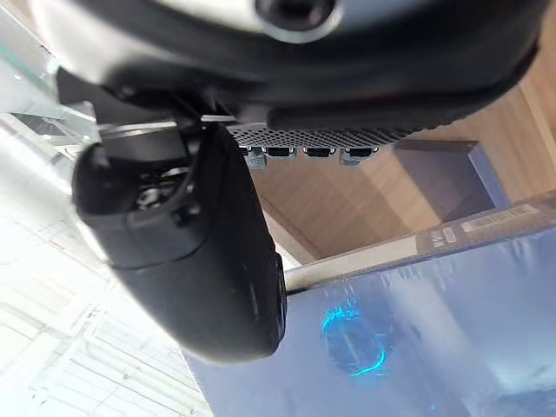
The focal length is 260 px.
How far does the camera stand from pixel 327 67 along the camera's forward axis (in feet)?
0.145

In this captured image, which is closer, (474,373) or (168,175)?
(168,175)

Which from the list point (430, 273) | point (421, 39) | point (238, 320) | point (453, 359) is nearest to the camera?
point (421, 39)

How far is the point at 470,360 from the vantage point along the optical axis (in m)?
0.129

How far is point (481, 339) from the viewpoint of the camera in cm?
12.5

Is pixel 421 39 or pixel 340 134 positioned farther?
pixel 340 134

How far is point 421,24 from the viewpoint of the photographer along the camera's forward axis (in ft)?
0.132

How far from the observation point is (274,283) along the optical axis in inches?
3.26

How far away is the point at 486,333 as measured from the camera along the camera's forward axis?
12.4 cm

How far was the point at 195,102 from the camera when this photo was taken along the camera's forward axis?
0.167ft

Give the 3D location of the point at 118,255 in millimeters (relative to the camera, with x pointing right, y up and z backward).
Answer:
(-28, -7, -45)

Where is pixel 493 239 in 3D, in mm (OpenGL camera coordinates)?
(84, -10, -104)

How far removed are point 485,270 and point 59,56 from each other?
15.2 cm

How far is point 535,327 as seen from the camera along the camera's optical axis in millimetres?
118

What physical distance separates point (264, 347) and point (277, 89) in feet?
0.222

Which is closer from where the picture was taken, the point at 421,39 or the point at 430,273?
the point at 421,39

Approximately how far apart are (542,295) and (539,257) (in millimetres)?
19

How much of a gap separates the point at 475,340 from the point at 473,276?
3.7cm

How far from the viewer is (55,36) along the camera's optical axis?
0.042 m

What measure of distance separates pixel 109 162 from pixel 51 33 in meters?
0.022

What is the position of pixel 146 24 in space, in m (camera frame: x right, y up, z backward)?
(-0.020, 0.028, -0.038)

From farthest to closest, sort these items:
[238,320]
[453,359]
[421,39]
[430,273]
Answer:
[453,359] > [430,273] > [238,320] > [421,39]

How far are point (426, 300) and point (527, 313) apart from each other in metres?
0.044
